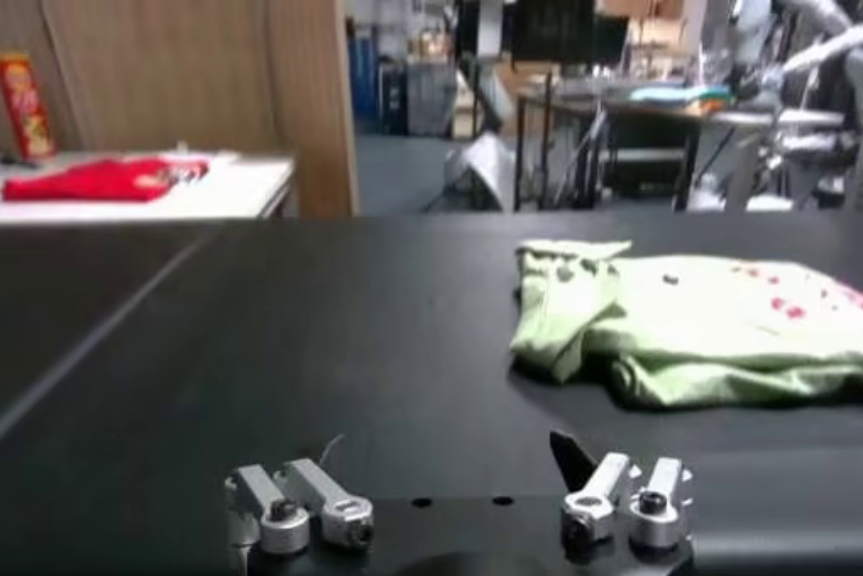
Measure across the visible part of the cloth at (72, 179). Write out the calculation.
Real span ~ 27.4 cm
Edges: (7, 179), (181, 179)
Span in pixels = 181 - 7 = 174 px
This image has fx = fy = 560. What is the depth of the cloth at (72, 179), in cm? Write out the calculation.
Depth = focal length * real span / span in pixels = 560 * 27.4 / 174 = 88.2 cm
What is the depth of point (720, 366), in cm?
37.5
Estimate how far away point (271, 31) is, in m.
1.417
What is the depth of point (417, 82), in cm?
612.9
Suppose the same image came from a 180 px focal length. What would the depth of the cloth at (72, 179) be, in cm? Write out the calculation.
Depth = focal length * real span / span in pixels = 180 * 27.4 / 174 = 28.3 cm
